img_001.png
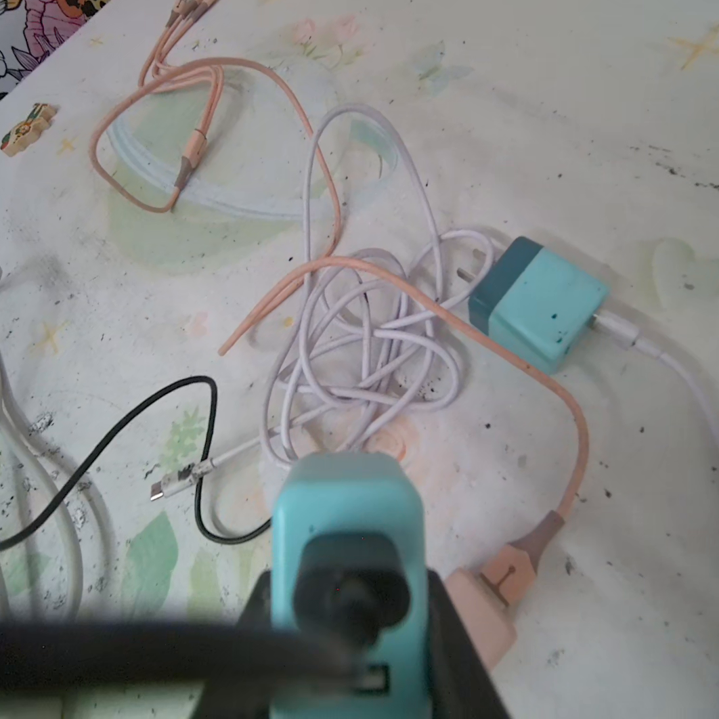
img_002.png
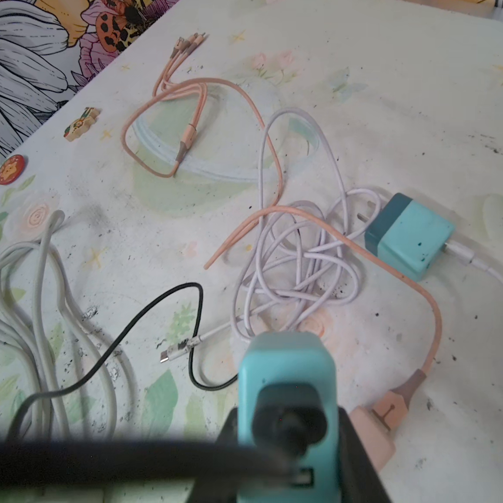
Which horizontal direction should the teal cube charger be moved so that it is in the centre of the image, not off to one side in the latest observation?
Left

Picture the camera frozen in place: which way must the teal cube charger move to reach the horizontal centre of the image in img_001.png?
Left

